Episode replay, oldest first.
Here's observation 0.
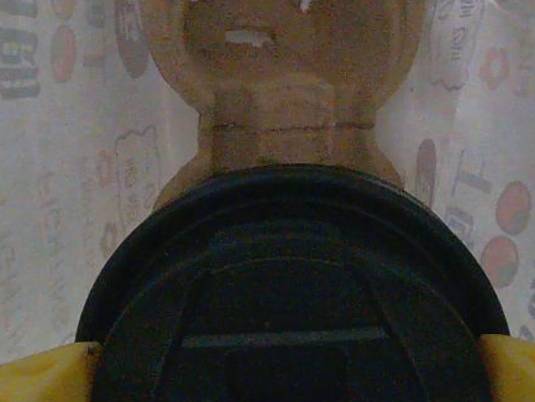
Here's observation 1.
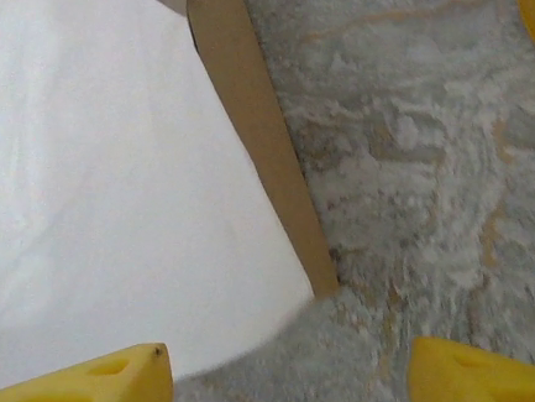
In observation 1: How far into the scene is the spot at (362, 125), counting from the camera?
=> 6.6 inches
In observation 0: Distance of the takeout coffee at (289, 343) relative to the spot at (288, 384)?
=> 0.3 inches
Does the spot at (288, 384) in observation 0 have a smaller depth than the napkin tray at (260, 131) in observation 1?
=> Yep
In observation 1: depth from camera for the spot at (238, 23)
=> 6.7 inches
